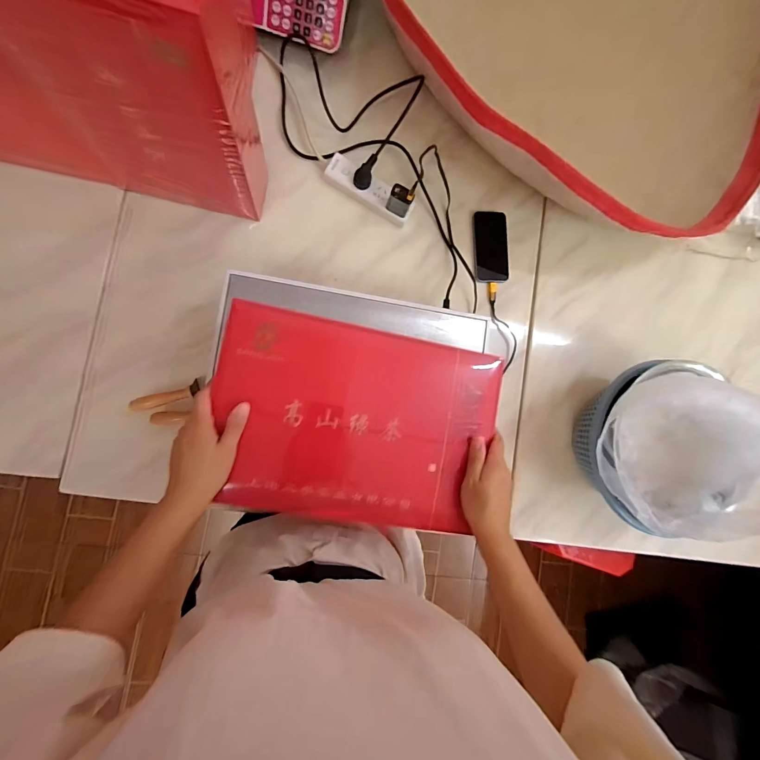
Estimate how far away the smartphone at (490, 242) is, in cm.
73.5
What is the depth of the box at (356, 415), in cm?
44.5
